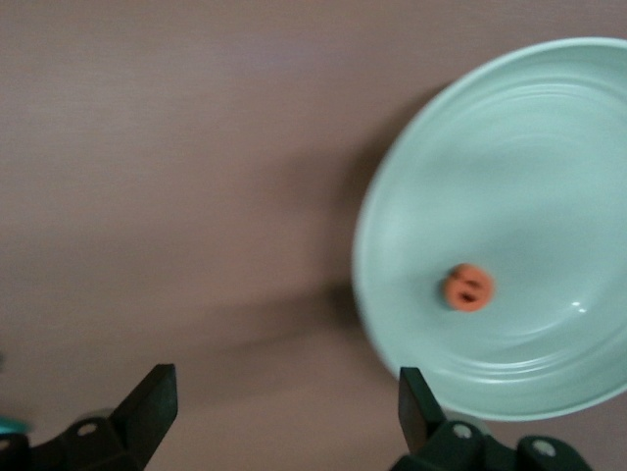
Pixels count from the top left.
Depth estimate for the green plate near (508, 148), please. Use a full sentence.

The camera sees the green plate near (508, 148) at a depth of 19.3 centimetres.

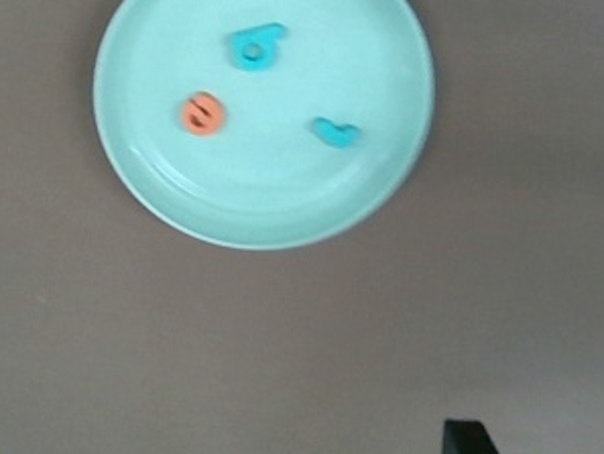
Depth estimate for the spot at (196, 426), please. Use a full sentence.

The camera sees the spot at (196, 426) at a depth of 60.7 centimetres.

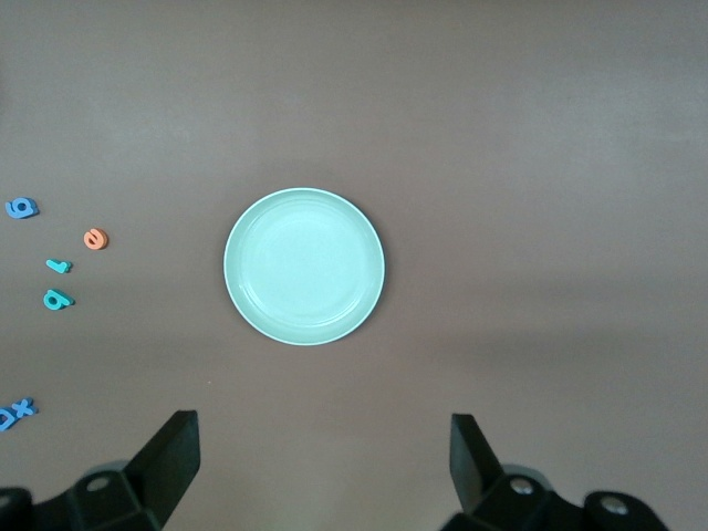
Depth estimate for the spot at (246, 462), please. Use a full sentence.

The camera sees the spot at (246, 462) at a depth of 60.9 centimetres.

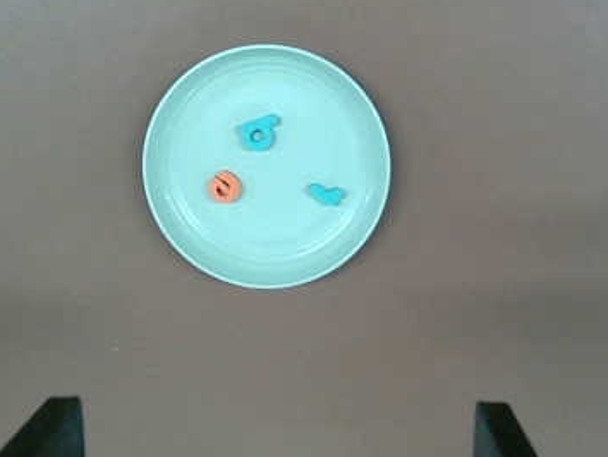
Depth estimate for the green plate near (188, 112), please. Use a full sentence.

The camera sees the green plate near (188, 112) at a depth of 53.9 centimetres.

